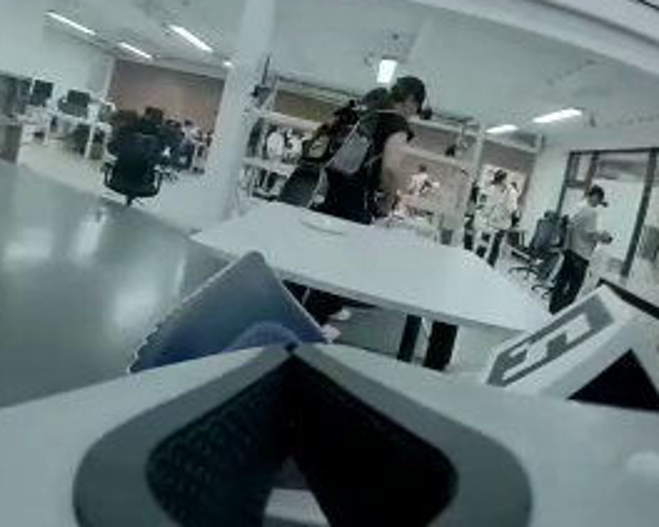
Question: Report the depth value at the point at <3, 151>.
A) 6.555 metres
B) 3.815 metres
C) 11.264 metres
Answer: B

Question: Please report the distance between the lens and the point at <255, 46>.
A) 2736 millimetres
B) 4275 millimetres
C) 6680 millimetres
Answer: A

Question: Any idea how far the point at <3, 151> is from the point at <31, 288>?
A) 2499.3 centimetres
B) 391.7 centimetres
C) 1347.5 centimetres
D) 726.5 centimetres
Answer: B

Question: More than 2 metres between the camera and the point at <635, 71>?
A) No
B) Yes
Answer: B

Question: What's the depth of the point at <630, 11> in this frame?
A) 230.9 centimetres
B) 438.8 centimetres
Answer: A

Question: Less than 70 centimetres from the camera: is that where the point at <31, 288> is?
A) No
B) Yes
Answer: A

